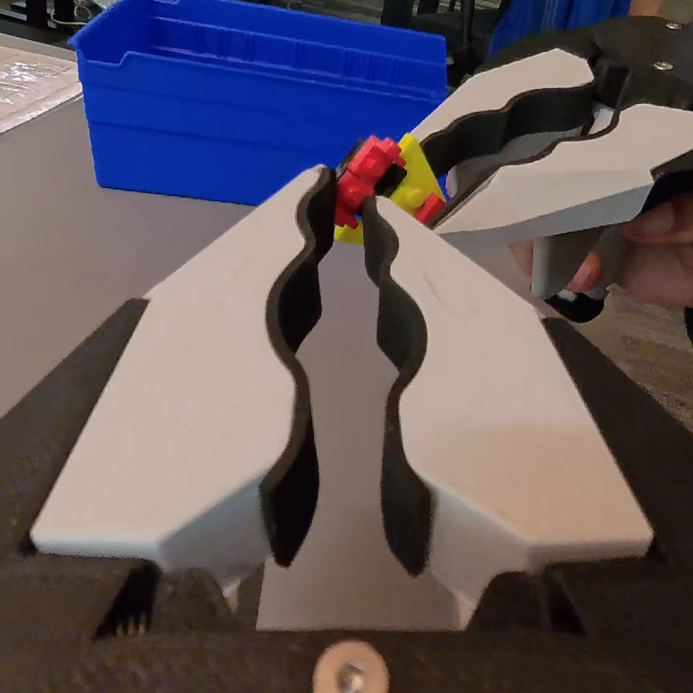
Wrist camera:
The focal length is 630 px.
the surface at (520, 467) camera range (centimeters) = 7.4
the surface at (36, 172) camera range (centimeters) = 44.2
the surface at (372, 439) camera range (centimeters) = 30.3
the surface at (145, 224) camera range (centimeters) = 41.1
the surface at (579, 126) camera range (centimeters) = 20.5
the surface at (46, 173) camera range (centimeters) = 44.1
